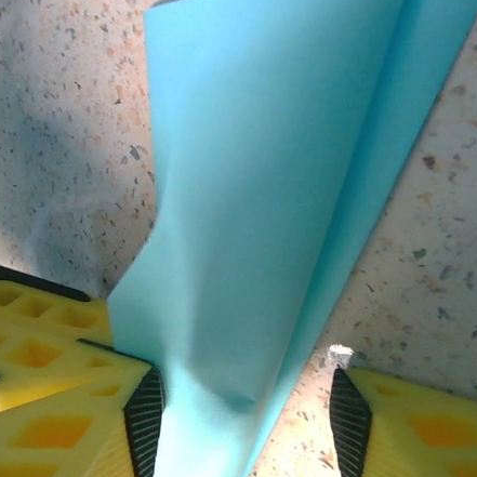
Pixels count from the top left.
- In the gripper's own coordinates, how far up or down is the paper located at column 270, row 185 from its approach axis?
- up 4.5 centimeters
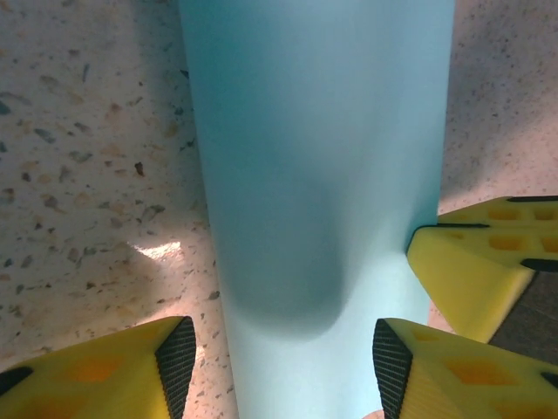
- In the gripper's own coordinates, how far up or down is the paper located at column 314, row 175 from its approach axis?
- up 3.8 centimeters
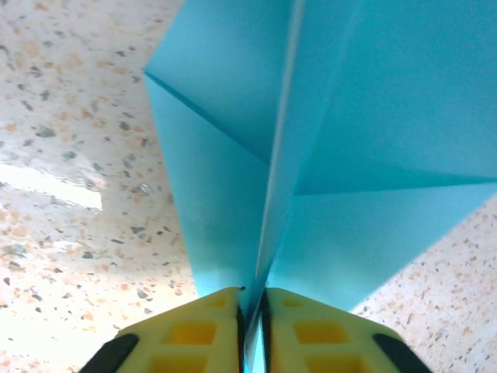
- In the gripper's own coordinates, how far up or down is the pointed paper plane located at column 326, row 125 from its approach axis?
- up 4.7 centimeters
